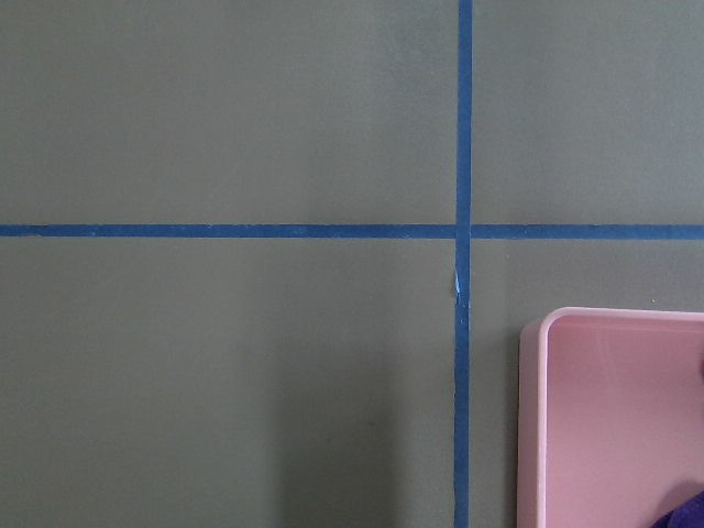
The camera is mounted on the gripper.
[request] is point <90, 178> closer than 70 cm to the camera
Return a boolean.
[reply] true
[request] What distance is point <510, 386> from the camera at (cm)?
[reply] Roughly 35.3 cm from the viewpoint.
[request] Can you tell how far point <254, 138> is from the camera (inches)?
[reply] Depth: 15.5 in.
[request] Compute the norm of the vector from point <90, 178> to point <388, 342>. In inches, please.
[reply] Somewhere around 10.7 in.
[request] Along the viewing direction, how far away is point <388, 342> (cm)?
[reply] It's about 36.7 cm away.
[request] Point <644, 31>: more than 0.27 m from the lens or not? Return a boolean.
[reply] true
